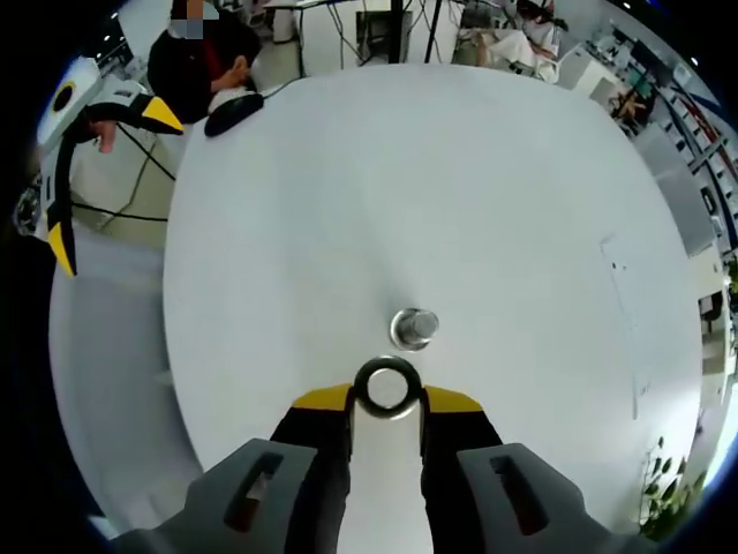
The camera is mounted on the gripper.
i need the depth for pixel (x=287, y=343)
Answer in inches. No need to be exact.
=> Roughly 8 in
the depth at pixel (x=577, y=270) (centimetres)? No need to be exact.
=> Roughly 22 cm
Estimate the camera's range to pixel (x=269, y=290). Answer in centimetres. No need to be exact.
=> Roughly 21 cm
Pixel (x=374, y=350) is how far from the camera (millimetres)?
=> Roughly 202 mm
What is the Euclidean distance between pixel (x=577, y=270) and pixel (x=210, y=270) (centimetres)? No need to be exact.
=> Roughly 42 cm
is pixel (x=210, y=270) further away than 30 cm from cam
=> No
